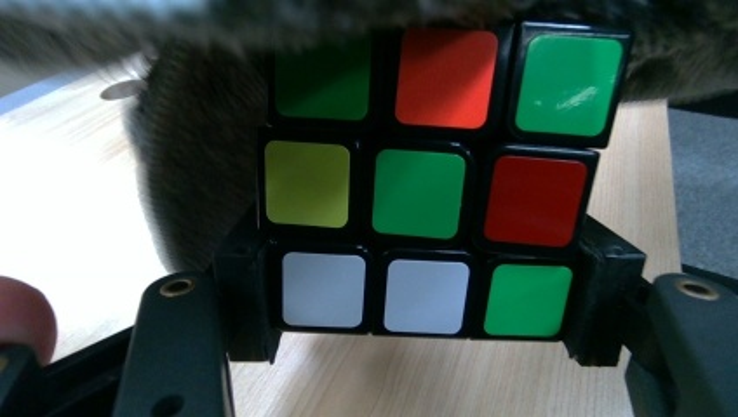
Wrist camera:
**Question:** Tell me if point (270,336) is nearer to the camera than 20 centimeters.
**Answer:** Yep

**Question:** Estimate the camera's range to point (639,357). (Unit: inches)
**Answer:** 2.8 inches

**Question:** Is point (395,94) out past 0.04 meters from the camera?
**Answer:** Yep

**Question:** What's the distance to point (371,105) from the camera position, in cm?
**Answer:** 7.1 centimeters

